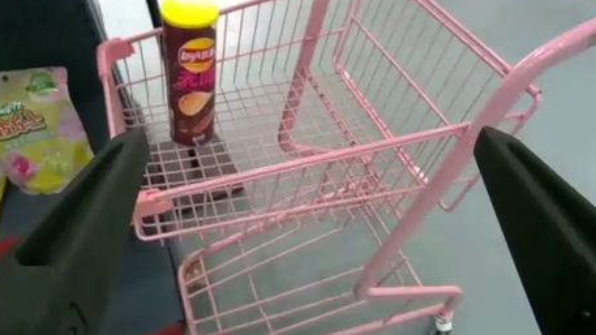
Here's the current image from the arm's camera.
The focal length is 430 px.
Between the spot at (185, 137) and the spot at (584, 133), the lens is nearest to the spot at (185, 137).
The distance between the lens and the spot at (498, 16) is 2059 mm.
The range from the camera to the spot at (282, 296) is 1054 mm.
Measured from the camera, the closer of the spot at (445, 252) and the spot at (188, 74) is the spot at (188, 74).
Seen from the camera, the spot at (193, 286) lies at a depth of 1017 mm.
